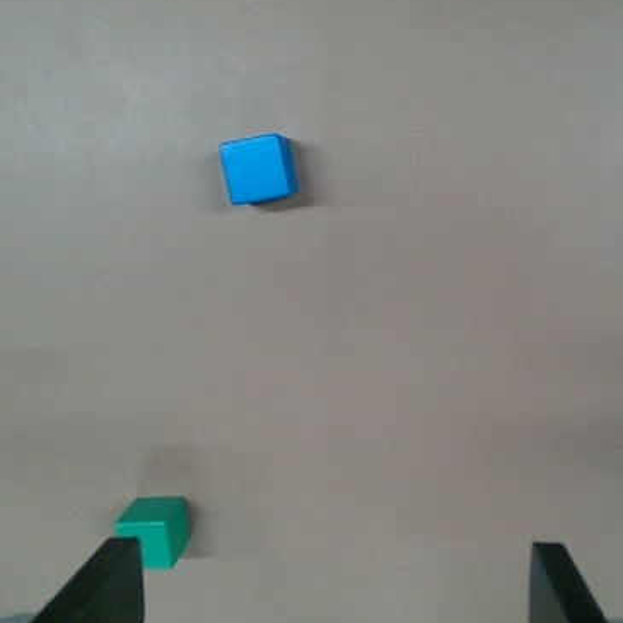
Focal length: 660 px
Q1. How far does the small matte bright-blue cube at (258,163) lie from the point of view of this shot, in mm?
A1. 525 millimeters.

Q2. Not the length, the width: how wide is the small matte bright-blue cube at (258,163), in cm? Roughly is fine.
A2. 5 centimeters.

